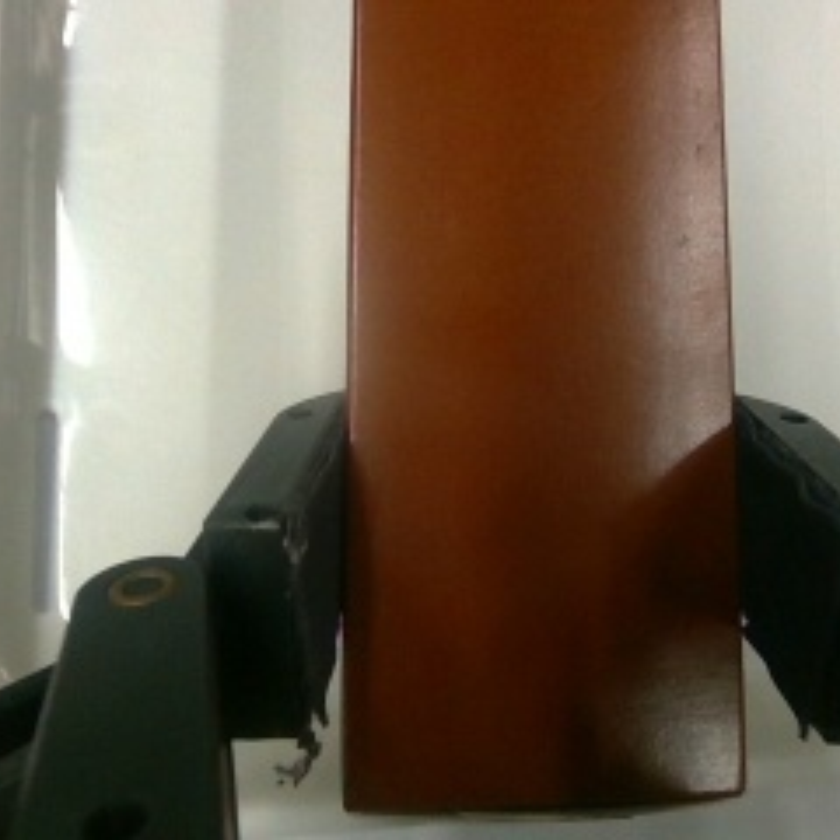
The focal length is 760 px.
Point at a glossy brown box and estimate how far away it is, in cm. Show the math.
Pixel: (540, 624)
Edges: (351, 406), (729, 406)
Size in the image = 729 - 351 = 378 px
Actual size ≈ 4.1 cm
Depth = focal length · actual size / size in the image = 760 · 4.1 / 378 = 8.2 cm
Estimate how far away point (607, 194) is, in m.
0.083
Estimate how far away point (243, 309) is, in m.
0.142
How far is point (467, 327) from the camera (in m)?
0.081
